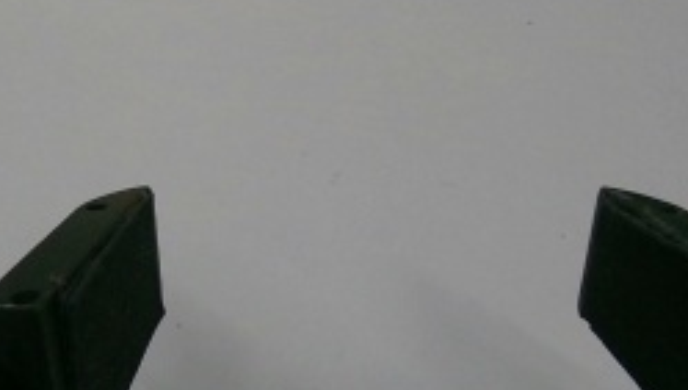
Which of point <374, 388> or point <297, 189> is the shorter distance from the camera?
point <374, 388>

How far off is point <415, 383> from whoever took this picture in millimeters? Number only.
146

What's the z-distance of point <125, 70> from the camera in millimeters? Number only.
217

